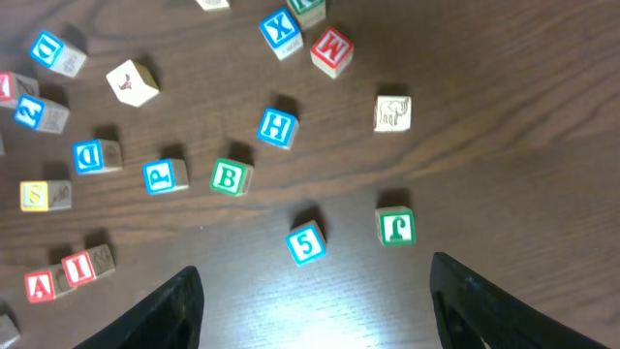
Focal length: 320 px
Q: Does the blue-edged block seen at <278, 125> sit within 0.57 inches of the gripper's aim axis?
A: no
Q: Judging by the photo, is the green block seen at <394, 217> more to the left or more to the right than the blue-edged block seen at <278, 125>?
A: right
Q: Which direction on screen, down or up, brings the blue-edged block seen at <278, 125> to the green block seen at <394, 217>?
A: down
